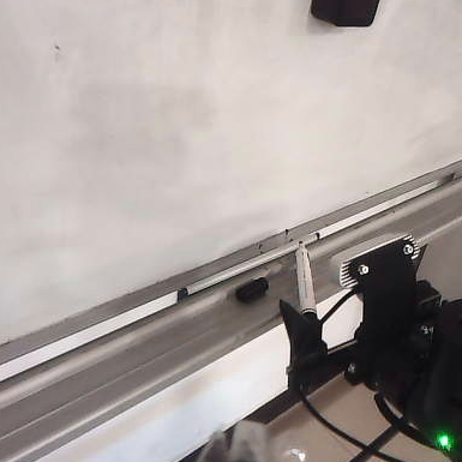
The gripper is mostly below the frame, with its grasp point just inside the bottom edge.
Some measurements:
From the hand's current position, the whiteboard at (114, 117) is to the left.
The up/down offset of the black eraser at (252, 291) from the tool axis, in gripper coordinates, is 224 millimetres down.
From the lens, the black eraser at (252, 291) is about 533 millimetres away.
